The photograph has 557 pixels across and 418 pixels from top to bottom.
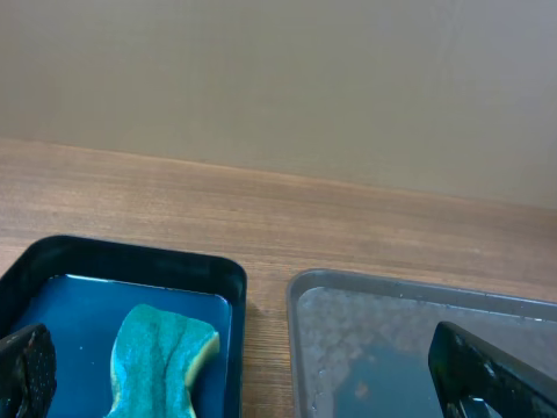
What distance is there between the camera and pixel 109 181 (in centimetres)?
49.6

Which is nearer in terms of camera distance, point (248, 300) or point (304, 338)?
point (304, 338)

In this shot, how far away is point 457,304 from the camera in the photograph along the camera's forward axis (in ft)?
1.334

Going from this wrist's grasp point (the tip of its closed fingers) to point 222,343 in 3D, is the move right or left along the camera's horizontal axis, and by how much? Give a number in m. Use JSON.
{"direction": "left", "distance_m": 0.036}

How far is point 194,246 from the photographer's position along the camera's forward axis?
0.410m

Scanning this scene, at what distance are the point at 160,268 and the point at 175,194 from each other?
7.29 inches

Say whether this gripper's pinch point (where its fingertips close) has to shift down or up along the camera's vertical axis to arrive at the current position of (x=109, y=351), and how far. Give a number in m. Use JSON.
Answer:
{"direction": "down", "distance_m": 0.074}

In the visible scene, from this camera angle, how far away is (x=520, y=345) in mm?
376

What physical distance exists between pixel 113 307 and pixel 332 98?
418 millimetres

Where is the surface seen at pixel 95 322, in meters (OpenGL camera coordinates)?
(-0.149, -0.092, -0.294)

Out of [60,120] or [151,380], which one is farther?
[60,120]

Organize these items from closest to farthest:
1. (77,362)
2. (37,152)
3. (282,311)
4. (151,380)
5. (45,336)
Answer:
(45,336) < (151,380) < (77,362) < (282,311) < (37,152)

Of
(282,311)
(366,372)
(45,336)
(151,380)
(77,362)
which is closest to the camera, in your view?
(45,336)

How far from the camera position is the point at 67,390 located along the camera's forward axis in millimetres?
242

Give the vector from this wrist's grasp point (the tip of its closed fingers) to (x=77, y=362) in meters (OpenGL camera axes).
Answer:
(-0.137, -0.078, -0.166)

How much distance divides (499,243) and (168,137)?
506mm

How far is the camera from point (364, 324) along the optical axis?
358mm

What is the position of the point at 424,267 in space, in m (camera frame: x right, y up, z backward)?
(0.172, -0.070, -0.465)

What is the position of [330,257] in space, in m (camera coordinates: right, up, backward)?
(0.059, -0.056, -0.445)

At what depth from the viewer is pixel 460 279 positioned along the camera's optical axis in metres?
0.458

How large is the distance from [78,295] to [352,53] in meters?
0.459

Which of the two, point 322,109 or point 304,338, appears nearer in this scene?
point 304,338

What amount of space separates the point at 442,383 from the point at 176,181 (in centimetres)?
48.4

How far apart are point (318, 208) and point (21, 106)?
1.524 feet

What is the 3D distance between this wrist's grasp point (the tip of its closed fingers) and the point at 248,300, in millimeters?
268

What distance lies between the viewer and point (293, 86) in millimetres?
550

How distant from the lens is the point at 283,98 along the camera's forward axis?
558 millimetres
